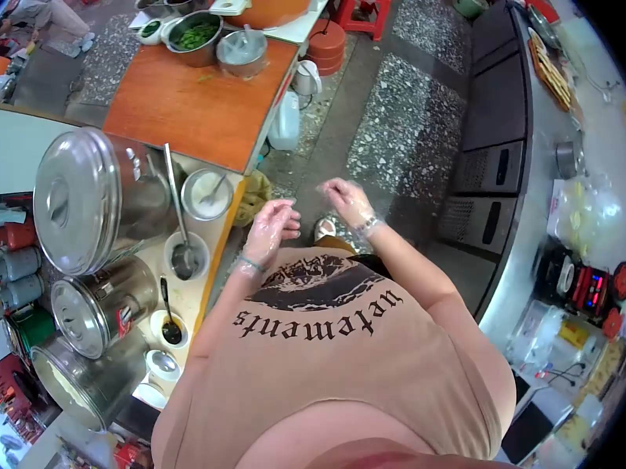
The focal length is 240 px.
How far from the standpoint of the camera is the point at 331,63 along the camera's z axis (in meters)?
1.214

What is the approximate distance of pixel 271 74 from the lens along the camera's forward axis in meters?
0.597

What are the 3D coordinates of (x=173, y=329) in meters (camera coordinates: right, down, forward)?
(-0.546, 0.381, 0.780)

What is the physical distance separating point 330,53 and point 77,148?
141.1cm

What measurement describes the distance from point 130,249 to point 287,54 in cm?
74.2

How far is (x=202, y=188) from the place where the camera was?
0.729 meters

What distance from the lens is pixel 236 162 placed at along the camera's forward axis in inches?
24.45

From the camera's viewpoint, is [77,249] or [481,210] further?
[481,210]

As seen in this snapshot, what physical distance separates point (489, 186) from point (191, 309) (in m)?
1.446

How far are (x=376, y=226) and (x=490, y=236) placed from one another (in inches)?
31.88

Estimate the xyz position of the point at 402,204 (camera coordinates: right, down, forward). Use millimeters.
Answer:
(573, -193, 1458)

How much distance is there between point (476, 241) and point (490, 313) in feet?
1.139

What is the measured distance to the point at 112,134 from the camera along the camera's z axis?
0.529m

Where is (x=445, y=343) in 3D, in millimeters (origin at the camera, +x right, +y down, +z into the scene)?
(140, 110, 202)

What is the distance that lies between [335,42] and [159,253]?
1482mm

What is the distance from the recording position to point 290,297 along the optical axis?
288mm

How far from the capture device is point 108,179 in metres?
0.352

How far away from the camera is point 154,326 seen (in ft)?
2.484

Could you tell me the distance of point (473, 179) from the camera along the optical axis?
1.093 m
